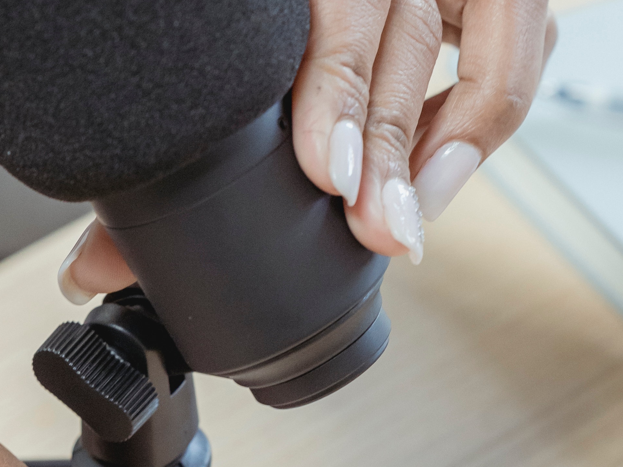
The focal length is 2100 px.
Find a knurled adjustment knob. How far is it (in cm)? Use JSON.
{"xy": [94, 381], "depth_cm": 44.1}
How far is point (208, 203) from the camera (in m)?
0.416
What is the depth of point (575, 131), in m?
0.593
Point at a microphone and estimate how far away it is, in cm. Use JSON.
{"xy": [125, 39], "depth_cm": 39.2}
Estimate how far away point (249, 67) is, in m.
0.406
